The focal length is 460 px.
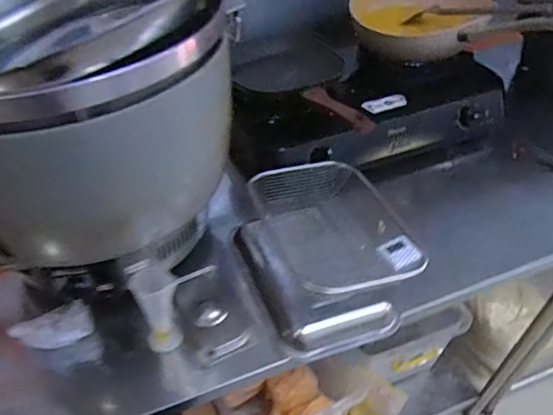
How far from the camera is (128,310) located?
0.79m

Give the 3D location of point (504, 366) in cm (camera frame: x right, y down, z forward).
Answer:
(59.8, 42.9, 125.6)

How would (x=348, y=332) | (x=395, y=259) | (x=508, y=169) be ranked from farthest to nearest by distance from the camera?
(x=508, y=169), (x=395, y=259), (x=348, y=332)

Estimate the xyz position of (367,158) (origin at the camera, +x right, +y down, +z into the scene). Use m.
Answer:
(0.177, -0.094, 0.955)

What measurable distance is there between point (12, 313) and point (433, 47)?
3.516 feet

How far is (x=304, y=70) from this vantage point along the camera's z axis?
1.06 metres

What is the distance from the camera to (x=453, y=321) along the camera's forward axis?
126.1cm

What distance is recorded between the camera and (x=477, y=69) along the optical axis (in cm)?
107.2

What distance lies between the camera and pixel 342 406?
1.06 m

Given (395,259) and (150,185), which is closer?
(150,185)

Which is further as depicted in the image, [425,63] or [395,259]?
[425,63]

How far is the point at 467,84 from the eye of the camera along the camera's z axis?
108.3cm

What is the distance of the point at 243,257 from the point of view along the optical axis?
2.613 ft

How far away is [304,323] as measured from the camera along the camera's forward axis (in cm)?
68.9

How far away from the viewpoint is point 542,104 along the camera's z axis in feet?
4.18

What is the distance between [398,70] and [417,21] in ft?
0.35

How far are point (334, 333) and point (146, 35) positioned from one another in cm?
47.9

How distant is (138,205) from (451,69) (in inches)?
31.51

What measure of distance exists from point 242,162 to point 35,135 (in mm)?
619

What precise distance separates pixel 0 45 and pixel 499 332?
143.2 centimetres

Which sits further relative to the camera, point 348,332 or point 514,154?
point 514,154

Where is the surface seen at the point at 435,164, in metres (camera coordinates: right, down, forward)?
(0.326, -0.084, 1.010)

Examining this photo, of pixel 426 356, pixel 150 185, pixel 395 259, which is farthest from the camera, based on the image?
pixel 426 356
